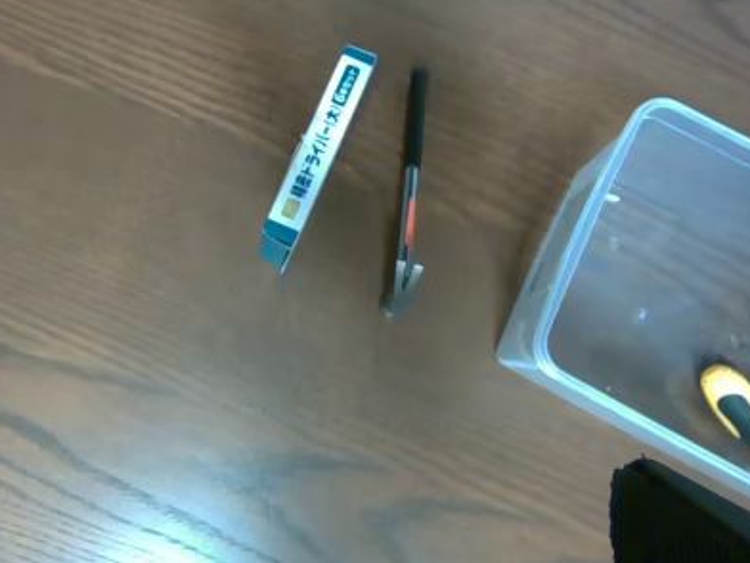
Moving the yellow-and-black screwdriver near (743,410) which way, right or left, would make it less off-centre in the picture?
left
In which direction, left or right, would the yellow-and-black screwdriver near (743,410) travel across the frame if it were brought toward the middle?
left
